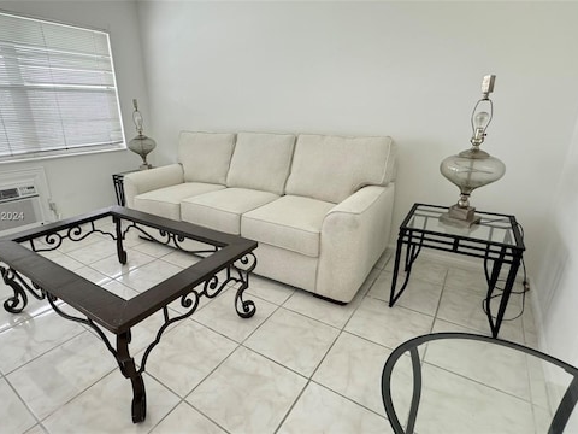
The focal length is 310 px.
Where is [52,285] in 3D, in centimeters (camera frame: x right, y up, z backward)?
(-88, -25, -106)

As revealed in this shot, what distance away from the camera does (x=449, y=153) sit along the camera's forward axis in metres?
2.11

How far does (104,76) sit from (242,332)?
9.49 ft

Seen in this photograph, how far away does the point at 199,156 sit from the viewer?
8.96 feet

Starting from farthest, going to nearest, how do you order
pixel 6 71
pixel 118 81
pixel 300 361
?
pixel 118 81 → pixel 6 71 → pixel 300 361

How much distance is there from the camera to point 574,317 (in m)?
1.28

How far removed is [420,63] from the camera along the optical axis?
204 cm

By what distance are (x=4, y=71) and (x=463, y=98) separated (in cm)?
330

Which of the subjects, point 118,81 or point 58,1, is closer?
point 58,1

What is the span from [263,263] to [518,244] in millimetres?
1251

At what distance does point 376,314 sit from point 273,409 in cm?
80

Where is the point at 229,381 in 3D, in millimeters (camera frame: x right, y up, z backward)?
(-251, -673, -1253)

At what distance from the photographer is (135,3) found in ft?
9.88

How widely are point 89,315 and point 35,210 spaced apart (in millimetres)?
2273

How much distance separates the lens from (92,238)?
2.58 metres

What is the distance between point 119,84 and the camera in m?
3.03

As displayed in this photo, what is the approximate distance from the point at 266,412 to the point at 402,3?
233 cm

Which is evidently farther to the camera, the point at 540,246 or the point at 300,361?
the point at 540,246

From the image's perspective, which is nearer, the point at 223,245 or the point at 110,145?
the point at 223,245

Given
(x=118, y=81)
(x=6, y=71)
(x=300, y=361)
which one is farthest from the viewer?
(x=118, y=81)

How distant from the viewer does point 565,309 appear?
4.61ft

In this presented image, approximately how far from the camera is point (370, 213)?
1.71 meters

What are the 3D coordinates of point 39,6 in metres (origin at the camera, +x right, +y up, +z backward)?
(-2.04, 1.71, -2.31)
